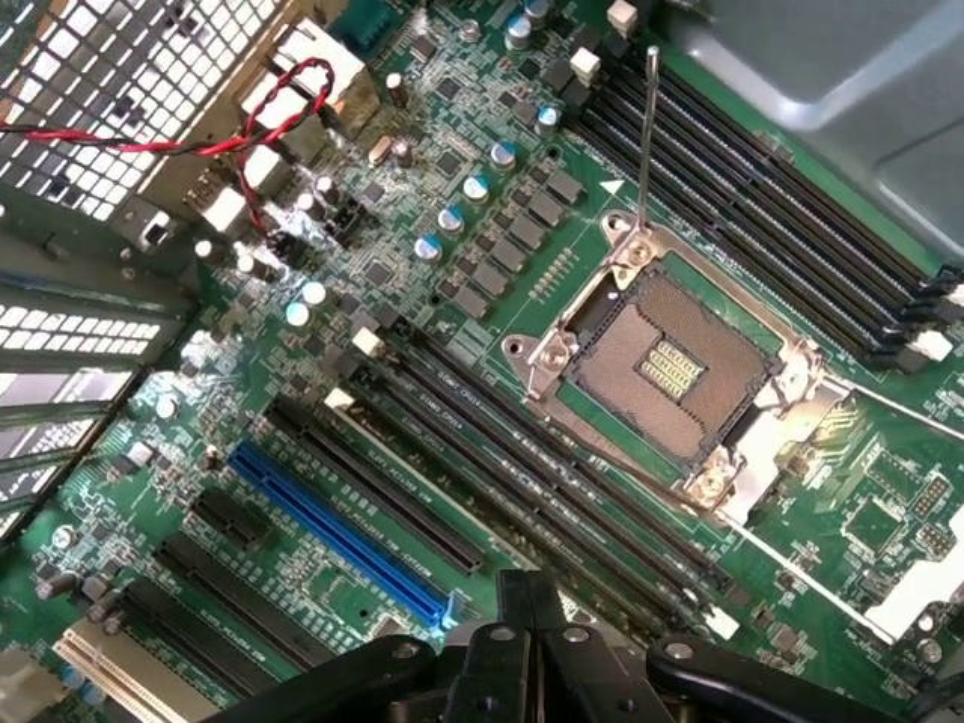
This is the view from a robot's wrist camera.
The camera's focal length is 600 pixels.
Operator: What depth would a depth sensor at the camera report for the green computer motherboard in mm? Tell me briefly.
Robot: I'd say 209 millimeters.
